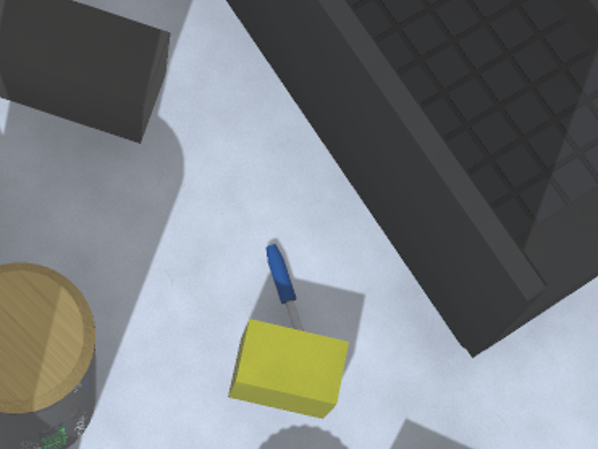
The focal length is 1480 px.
the block at x=288, y=369 depth estimate:
0.613 metres
the can at x=23, y=357 vs the point at x=201, y=285 nearer camera:
the can at x=23, y=357
the point at x=440, y=338 depth value:
0.666 metres
the plug at x=283, y=283 range from camera:
0.656 metres
distance camera to the point at x=63, y=343:
0.509 metres
